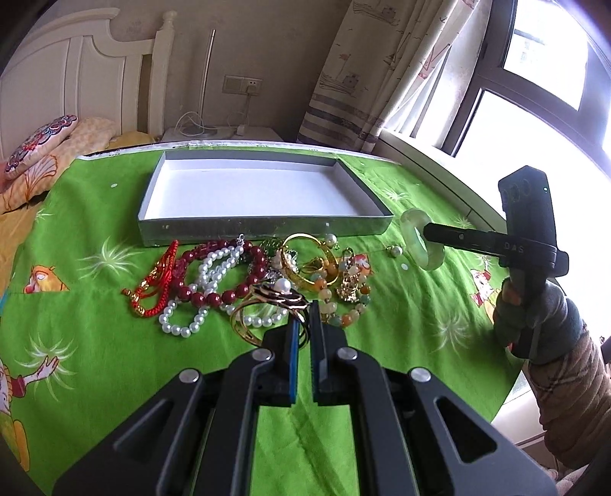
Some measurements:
range the empty grey tray located at (264, 225) to point (344, 299): 10.2 cm.
foreground pick, the empty grey tray located at (264, 225) vs point (188, 86): The empty grey tray located at (264, 225).
point (180, 283) depth value: 16.3 cm.
point (344, 299) depth from viewpoint: 20.3 cm.
sensor-to-point (252, 155) distance: 33.5 cm.
